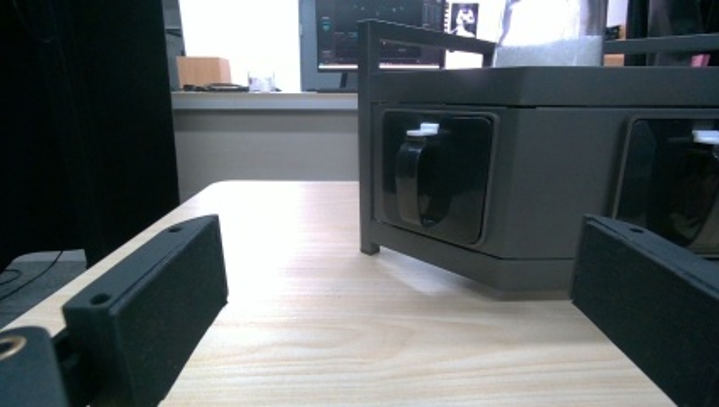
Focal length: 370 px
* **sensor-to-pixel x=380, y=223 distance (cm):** 24
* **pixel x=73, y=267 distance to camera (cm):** 143
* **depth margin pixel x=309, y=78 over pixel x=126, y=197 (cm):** 199
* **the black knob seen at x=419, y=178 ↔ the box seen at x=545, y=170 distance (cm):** 6
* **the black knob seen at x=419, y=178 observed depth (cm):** 18
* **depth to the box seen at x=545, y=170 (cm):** 18
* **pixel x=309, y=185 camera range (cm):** 45
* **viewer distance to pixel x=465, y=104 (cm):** 18
